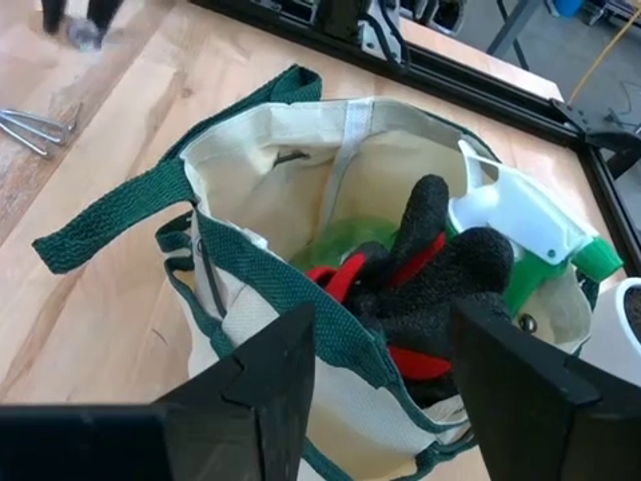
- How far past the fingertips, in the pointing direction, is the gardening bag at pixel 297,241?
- 12.6 cm
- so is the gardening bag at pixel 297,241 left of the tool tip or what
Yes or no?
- yes
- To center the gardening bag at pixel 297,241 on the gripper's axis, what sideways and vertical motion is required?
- left by 3.3 cm / down by 2.5 cm
